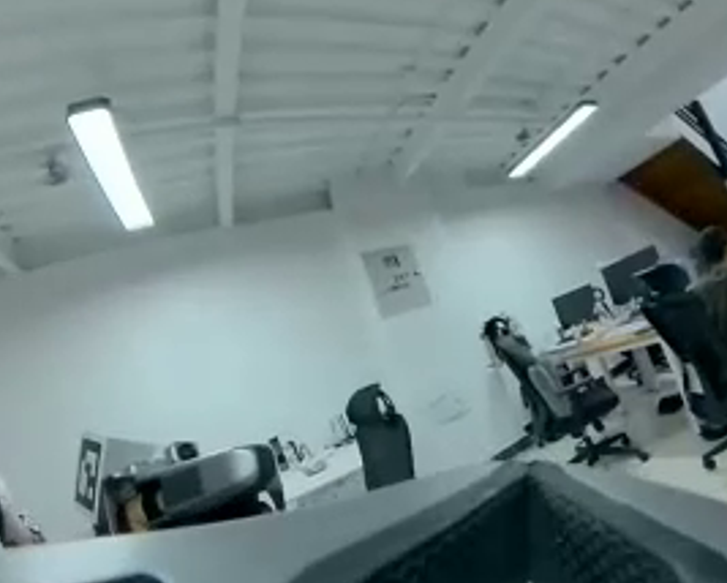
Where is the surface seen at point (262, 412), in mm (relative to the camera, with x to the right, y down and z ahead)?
(-791, 910, 3280)

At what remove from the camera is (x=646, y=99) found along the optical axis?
314.8cm

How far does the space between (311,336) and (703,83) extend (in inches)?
166.25

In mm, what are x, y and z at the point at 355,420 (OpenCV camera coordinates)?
(-54, 591, 1933)

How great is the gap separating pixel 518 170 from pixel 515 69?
1.140m

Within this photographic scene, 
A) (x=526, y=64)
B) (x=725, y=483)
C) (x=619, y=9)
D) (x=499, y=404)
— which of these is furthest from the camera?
(x=499, y=404)

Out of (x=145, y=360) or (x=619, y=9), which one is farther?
(x=145, y=360)

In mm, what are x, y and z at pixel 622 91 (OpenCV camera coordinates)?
(2373, -2006, 3191)

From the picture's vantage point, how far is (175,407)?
10.414ft

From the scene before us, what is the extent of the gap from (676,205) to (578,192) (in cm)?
187.1

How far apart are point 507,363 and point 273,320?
1.906 meters

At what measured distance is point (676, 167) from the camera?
14.658 feet

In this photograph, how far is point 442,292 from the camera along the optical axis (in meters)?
3.822

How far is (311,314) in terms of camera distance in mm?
3578

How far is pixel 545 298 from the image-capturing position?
4.080 m

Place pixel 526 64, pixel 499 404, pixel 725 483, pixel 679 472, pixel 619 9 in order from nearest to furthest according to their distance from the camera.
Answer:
pixel 725 483
pixel 679 472
pixel 619 9
pixel 526 64
pixel 499 404

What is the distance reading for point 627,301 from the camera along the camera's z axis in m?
2.956

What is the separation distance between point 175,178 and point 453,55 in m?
2.153

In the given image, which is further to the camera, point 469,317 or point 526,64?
point 469,317

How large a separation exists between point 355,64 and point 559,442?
3325mm

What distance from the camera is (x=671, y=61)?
8.938 ft

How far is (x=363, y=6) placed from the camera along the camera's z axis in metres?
1.975

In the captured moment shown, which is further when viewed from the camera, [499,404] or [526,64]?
[499,404]
